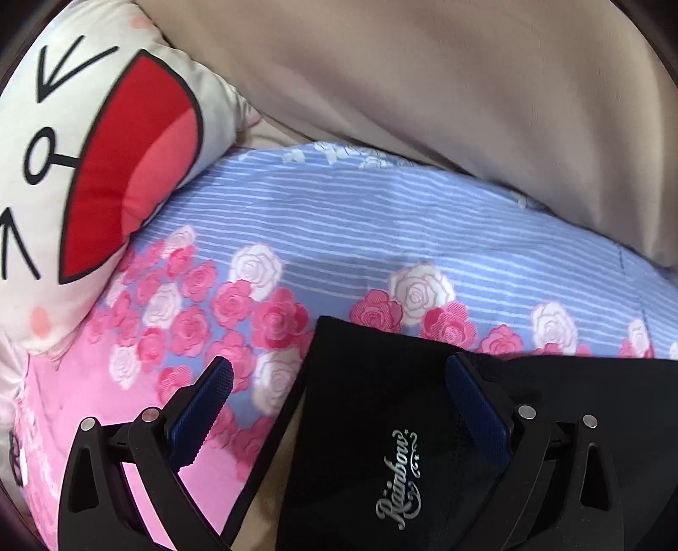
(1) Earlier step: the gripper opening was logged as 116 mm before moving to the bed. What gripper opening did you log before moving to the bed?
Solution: I logged a gripper opening of 116 mm.
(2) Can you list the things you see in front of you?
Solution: Smiley-face pillow, floral bedsheet, black fabric item, beige padded surface
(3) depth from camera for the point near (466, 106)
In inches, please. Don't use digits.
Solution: four inches
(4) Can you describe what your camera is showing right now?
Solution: My gripper is over a pink and blue sheet with a rose pattern, with a black fabric item bearing white lettering, a pillow with a cartoon face and a beige padded surface nearby.
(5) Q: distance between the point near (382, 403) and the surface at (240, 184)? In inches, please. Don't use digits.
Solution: eight inches
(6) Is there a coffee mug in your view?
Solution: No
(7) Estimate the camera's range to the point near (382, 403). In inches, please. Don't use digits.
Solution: four inches
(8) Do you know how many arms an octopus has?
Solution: Eight arms
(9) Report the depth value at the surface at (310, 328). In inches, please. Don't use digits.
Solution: five inches
